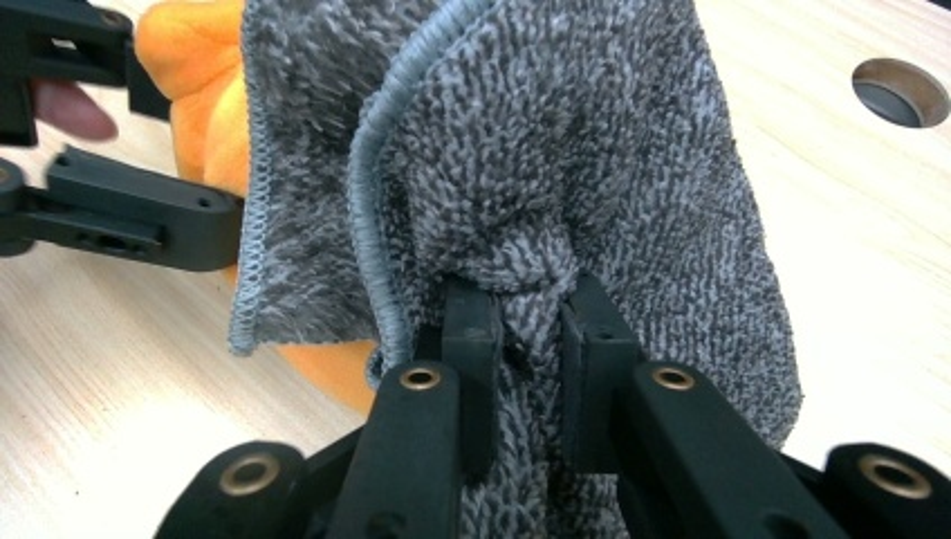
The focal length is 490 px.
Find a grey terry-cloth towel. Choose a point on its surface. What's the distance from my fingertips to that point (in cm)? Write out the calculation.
Where the fingertips would meet: at (513, 297), depth ≈ 11.2 cm
Grey terry-cloth towel: at (494, 140), depth ≈ 7.7 cm
Forward = object depth − fingertip depth = 7.7 − 11.2 = -3.5 cm
Right of the fingertips ≈ -0.6 cm
Down from the fingertips ≈ -2.7 cm
Distance = √(forward² + right² + down²) = √((-3.5)² + (-0.6)² + (-2.7)²) = 4.5 cm
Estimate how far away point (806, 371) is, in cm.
19.6
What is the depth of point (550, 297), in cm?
8.6
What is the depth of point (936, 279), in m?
0.215
